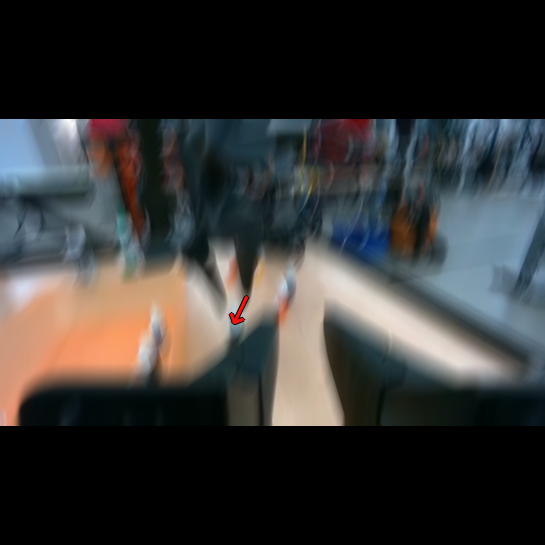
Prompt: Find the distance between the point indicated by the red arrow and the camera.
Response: 0.337m.

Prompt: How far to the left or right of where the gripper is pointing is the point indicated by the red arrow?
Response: Left by 0.059m.

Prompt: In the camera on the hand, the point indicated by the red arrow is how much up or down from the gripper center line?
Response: Down by 0.118m.

